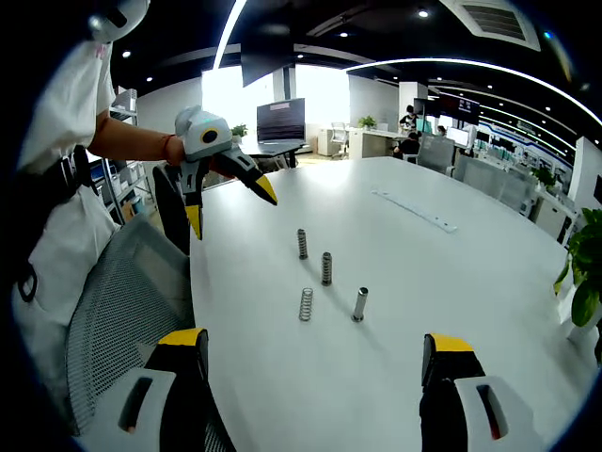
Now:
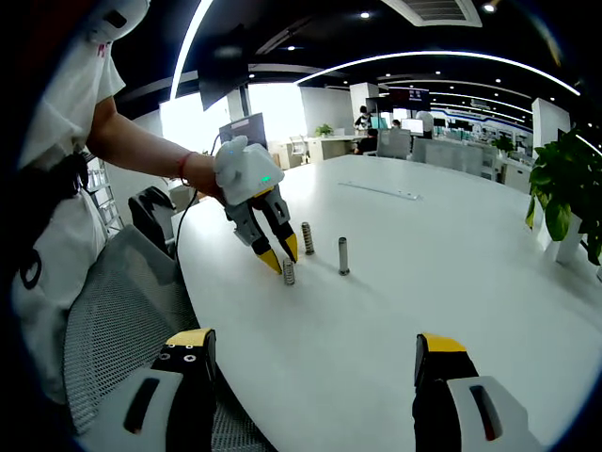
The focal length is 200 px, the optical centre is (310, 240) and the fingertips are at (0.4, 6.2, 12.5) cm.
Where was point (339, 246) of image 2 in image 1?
[358, 296]
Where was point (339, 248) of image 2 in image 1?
[358, 297]
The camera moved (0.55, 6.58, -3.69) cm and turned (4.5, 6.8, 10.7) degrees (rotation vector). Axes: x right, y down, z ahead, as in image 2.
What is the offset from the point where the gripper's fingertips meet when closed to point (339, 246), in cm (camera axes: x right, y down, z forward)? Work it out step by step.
In image 1: (358, 296)
Lens distortion: small
Corrected for the turn = (358, 296) rotated by (-4.5, -6.8, -10.7) degrees = (345, 304)
Parallax in y = 304 − 246 = 58 px
Pixels from centre = 304 − 240 = 64 px
Depth = (focal length × move down − pixels from centre × move ahead) / parallax = (200 × 6.58 − 64 × (-3.69)) / 58 = (1316 − (-236.16)) / 58 = 1552.16 / 58 = 26.8 cm
Right of the camera = (x − centre x) × depth / focal length = (339 − 310) × 26.8 / 200 = 3.9 cm
Down from the camera = (y − centre y) × depth / focal length = (246 − 240) × 26.8 / 200 = 0.8 cm
Offset = (right, down, depth) − fingertips = (3.9, 0.8, 26.8) − (0.4, 6.2, 12.5) = (3.5, -5.4, 14.3) cm
Between the fingers? no
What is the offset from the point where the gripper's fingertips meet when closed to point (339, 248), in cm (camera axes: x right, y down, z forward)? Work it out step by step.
In image 1: (358, 297)
Lens distortion: small
Corrected for the turn = (358, 297) rotated by (-4.5, -6.8, -10.7) degrees = (346, 305)
Parallax in y = 305 − 248 = 57 px
Pixels from centre = 305 − 240 = 65 px
Depth = (focal length × move down − pixels from centre × move ahead) / parallax = (200 × 6.58 − 65 × (-3.69)) / 57 = (1316 − (-239.85)) / 57 = 1555.85 / 57 = 27.3 cm
Right of the camera = (x − centre x) × depth / focal length = (339 − 310) × 27.3 / 200 = 4.0 cm
Down from the camera = (y − centre y) × depth / focal length = (248 − 240) × 27.3 / 200 = 1.1 cm
Offset = (right, down, depth) − fingertips = (4.0, 1.1, 27.3) − (0.4, 6.2, 12.5) = (3.6, -5.1, 14.8) cm
Between the fingers? no
